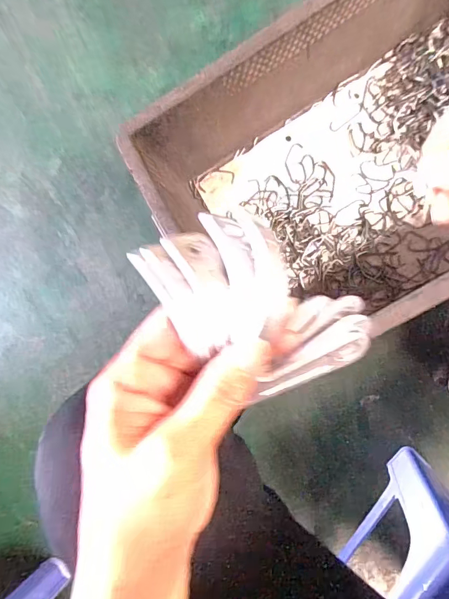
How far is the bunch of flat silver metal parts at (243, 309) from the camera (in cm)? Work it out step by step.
Edge pixels: (169, 239), (333, 372)
Real span: about 9.5 cm
Apparent span = sqrt((333 - 169)^2 + (372 - 239)^2) = 211 px
Focal length: about 420 px
Depth = focal length * real span / apparent span = 420 * 9.5 / 211 = 18.9 cm
